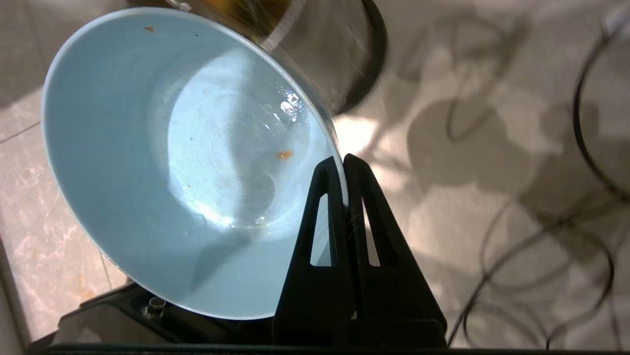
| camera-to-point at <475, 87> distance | 19 inches. |
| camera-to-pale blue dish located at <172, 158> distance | 7 inches. |
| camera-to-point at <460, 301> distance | 21 inches. |
